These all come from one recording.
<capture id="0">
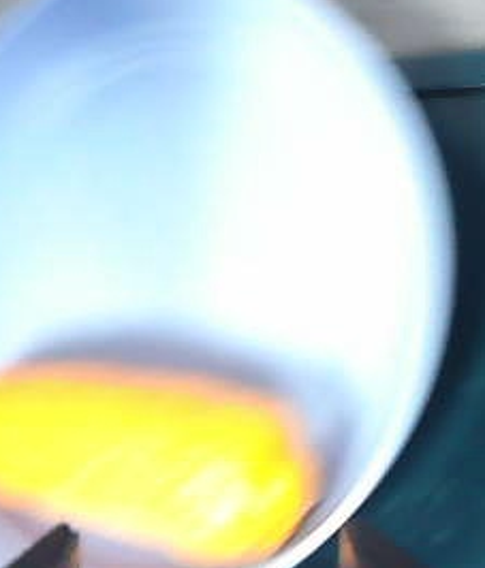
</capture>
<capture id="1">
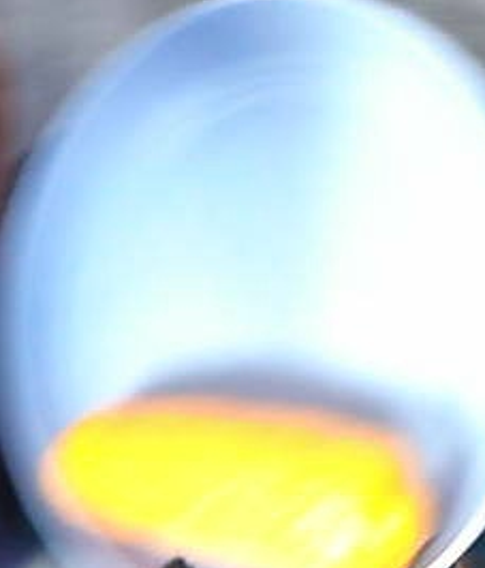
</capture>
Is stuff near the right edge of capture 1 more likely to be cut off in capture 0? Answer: no
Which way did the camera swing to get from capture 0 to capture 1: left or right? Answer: left
